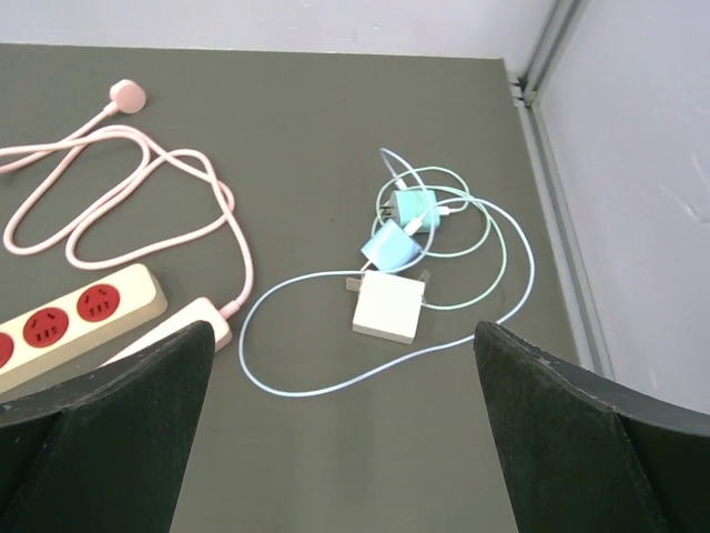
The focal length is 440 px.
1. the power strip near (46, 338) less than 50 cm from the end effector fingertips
Yes.
